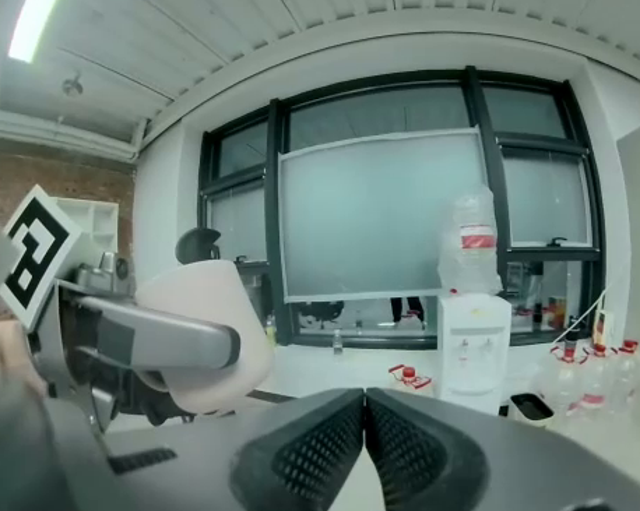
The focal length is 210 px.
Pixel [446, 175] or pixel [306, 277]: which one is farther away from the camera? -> Pixel [306, 277]
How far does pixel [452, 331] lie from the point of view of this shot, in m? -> About 0.72 m
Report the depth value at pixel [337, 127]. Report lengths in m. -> About 1.71 m
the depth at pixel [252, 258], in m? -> About 1.90 m
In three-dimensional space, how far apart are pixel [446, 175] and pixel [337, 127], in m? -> About 0.99 m
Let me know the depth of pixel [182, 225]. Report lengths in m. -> About 1.93 m
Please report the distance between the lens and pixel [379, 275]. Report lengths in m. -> About 1.46 m
